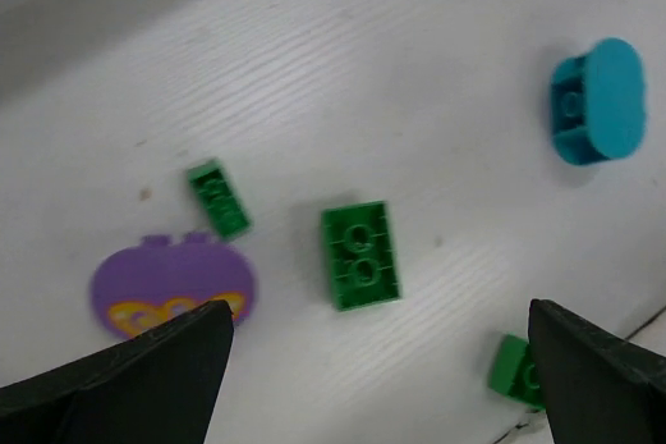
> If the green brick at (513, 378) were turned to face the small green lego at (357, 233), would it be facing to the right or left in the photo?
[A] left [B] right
A
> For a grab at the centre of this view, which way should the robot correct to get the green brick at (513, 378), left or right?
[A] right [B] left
A
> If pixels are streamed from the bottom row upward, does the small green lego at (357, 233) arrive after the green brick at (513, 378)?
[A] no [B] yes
B
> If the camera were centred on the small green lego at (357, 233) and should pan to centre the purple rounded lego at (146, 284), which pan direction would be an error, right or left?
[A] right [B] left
A
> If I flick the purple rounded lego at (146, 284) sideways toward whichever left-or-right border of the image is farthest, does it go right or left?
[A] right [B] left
A
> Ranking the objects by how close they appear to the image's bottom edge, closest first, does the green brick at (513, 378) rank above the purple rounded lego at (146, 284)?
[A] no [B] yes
B
